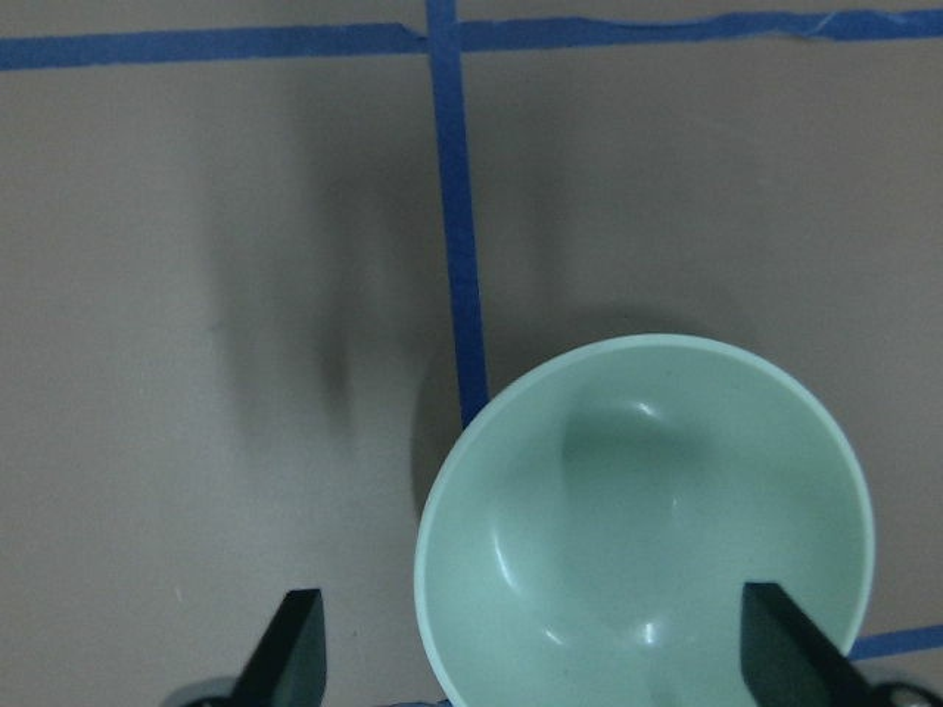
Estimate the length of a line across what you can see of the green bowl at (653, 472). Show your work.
True size ≈ 13.0 cm
Edges: (422, 520), (871, 520)
Size in pixels = 871 - 422 = 449 px
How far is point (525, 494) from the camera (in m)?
0.236
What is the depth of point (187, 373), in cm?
22.6
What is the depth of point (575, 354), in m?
0.186
